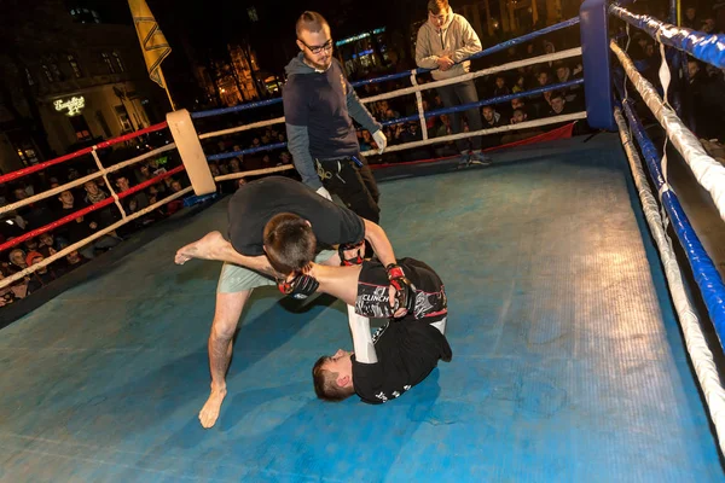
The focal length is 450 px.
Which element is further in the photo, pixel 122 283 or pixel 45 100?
pixel 45 100

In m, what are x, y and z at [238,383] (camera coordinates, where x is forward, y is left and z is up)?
(2.42, 0.67, -0.77)

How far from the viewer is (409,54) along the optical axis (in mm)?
14773

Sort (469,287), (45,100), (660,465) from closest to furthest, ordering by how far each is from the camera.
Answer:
(660,465), (469,287), (45,100)

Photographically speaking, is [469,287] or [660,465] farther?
[469,287]

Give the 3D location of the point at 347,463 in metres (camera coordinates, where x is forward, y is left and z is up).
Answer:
(1.75, 0.06, -0.87)

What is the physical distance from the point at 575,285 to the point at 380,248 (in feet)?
3.70

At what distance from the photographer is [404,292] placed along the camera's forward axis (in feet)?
5.99

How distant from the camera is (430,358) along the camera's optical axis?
2.00 m

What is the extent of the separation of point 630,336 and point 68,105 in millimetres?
30363

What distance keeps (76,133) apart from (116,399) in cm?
2886

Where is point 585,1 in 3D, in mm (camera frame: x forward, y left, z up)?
(3814, -1898, 2042)

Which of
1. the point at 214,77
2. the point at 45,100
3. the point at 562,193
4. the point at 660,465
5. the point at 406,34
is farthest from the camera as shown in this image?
the point at 214,77

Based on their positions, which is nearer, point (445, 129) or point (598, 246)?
point (598, 246)

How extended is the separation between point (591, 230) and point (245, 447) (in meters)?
2.39

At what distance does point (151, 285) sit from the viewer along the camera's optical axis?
4.01 m

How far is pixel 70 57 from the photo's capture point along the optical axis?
26062 millimetres

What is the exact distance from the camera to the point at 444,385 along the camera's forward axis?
6.55 feet

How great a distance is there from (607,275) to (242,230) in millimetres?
1892

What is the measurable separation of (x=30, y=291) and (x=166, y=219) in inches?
68.2

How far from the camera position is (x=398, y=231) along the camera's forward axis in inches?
145

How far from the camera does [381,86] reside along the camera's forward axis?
1090 centimetres

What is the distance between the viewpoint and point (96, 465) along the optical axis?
2.13m
